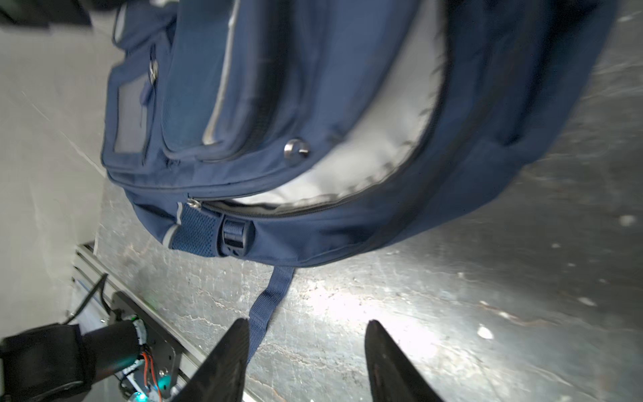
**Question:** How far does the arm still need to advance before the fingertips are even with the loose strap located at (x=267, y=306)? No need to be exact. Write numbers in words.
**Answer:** four inches

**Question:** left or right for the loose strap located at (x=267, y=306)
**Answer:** left

